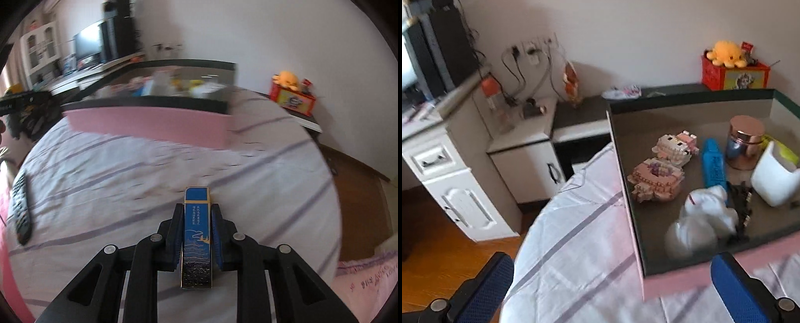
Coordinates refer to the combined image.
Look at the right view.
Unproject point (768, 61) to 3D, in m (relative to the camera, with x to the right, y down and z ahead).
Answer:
(1.006, -0.641, 1.120)

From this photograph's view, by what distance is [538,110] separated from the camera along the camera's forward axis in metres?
1.079

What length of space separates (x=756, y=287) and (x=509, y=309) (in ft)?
0.654

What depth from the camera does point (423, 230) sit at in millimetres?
1242

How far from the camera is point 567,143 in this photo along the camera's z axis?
0.995m

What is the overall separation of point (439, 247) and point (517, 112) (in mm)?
907

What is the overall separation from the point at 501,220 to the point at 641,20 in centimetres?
115.1

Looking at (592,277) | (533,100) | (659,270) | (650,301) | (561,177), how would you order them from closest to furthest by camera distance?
1. (659,270)
2. (650,301)
3. (592,277)
4. (561,177)
5. (533,100)

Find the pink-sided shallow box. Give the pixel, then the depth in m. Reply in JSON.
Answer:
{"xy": [752, 259], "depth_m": 0.146}

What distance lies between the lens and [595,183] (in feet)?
0.925

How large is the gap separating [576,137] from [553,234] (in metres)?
0.759

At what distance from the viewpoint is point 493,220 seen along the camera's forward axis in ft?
3.317

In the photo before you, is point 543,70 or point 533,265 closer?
point 533,265

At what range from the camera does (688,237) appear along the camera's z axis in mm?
157

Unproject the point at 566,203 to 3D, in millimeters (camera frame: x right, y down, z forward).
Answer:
(-39, 46, 265)

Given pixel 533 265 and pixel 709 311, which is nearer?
pixel 709 311

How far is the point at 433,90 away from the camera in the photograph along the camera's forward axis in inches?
30.99

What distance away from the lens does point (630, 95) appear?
3.752 feet
